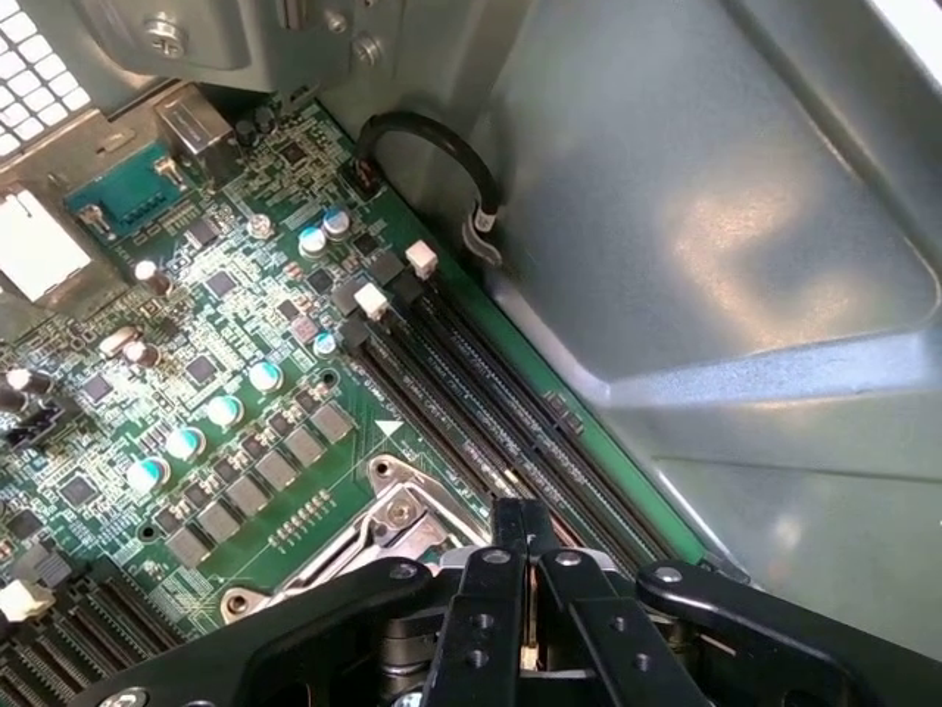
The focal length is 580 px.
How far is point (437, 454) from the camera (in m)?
0.183
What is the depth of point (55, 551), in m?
0.142
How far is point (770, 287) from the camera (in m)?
0.103
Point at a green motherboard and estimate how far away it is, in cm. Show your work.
Location: (439, 391)
Edges: (151, 606), (495, 308)
Apparent span = sqrt((495 - 151)**2 + (606 - 308)**2) = 455 px
Real span ~ 13.5 cm
Depth = focal length * real span / apparent span = 580 * 13.5 / 455 = 17.2 cm
